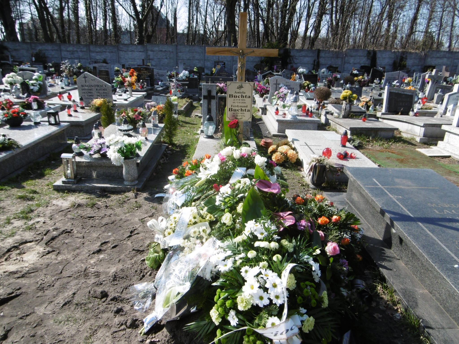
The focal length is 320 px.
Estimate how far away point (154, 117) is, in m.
4.835
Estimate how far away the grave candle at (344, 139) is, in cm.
467.0
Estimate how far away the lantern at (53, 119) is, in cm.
508.9
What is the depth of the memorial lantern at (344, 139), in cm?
467.0
